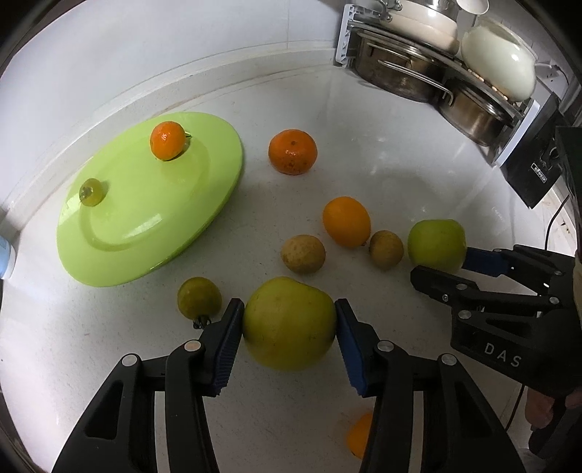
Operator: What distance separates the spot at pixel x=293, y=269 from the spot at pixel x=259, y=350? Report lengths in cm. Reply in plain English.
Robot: About 6.0 cm.
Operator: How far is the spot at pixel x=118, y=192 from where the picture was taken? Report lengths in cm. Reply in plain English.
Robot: The depth is 17.8 cm.
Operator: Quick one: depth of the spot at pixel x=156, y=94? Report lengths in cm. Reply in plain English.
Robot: The camera is 22.7 cm from the spot at pixel x=156, y=94.
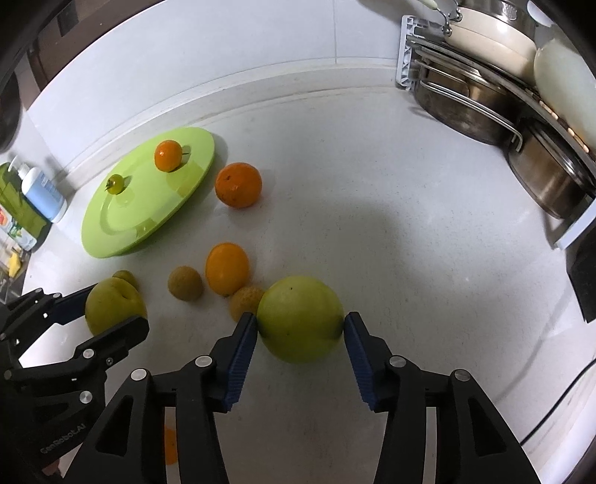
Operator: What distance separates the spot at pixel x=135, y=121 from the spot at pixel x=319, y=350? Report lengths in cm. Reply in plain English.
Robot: About 44.6 cm.
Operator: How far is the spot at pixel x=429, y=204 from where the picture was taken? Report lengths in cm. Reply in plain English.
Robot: The depth is 19.3 cm.
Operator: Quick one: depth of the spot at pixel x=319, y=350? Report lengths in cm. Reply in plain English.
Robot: The camera is 11.1 cm from the spot at pixel x=319, y=350.
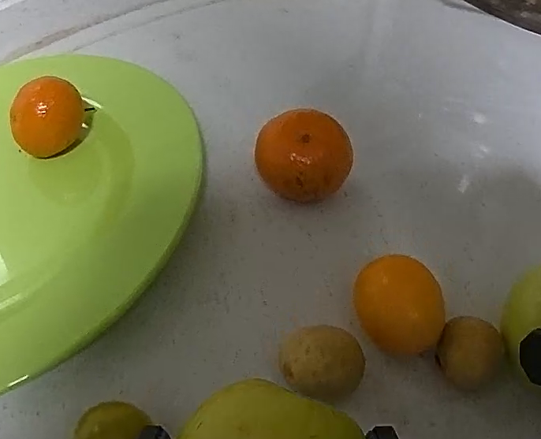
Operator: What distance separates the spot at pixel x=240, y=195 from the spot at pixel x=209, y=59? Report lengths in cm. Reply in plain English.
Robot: About 12.7 cm.
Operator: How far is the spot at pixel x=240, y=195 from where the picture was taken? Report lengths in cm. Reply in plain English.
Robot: The depth is 22.5 cm.
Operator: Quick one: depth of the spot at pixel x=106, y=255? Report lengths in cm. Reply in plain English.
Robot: The camera is 18.5 cm from the spot at pixel x=106, y=255.
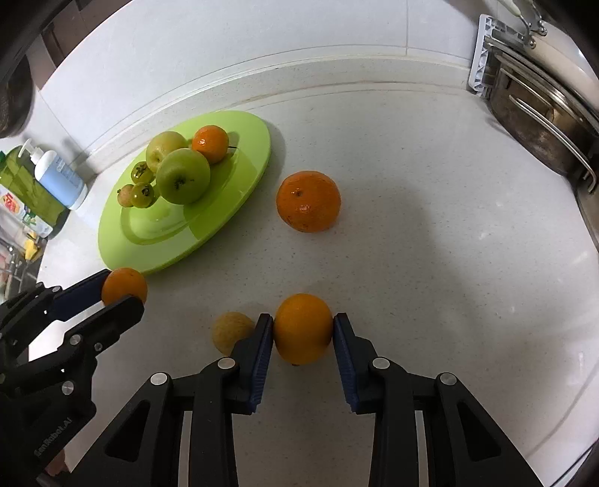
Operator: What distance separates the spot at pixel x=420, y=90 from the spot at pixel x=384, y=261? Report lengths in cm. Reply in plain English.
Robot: About 29.7 cm.
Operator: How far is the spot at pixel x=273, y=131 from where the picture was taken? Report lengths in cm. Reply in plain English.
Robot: The depth is 22.6 cm.
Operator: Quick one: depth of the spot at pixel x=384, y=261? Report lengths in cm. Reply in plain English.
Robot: The camera is 14.7 cm from the spot at pixel x=384, y=261.
